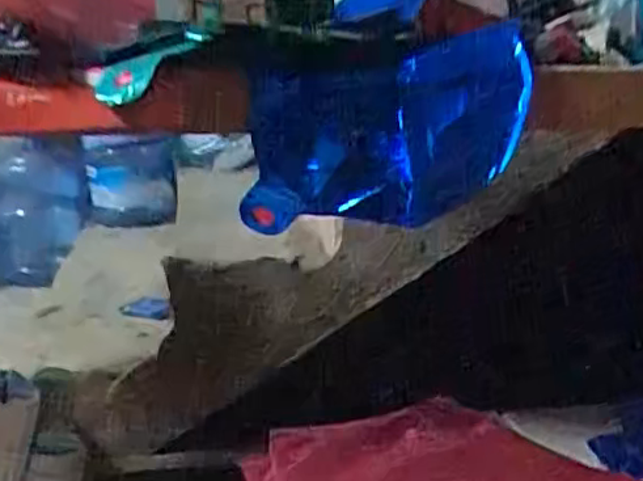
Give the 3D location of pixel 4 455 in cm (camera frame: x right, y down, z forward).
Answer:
(-29.5, 20.0, 69.0)

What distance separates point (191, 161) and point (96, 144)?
0.267m

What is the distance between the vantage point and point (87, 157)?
81.94 inches

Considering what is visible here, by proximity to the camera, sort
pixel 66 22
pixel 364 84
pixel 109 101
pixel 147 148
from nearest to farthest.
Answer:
pixel 109 101
pixel 364 84
pixel 66 22
pixel 147 148

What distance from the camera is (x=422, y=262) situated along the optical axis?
117.7 cm

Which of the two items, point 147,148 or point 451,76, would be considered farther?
point 147,148

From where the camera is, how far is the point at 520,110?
531mm

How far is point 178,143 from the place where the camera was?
2.018 m

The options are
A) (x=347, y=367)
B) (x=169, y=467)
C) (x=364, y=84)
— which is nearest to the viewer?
(x=364, y=84)

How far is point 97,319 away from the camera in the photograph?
1384 mm

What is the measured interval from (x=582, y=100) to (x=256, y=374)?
2.533 feet

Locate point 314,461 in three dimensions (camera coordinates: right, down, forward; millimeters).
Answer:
(-5, 168, 562)

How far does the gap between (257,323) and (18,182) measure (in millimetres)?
1269

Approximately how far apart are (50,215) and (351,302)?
133.9 centimetres

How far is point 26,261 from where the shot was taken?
2.215m

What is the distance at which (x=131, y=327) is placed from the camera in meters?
1.332

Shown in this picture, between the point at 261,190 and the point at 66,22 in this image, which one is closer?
the point at 261,190

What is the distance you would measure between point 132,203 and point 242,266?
3.454 ft

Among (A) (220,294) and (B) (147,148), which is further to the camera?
(B) (147,148)

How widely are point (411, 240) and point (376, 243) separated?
55 mm

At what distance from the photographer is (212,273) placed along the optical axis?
46.50 inches

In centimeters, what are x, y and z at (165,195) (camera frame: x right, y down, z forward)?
(-44.2, -12.6, 210.0)

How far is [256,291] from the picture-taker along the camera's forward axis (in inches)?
46.92
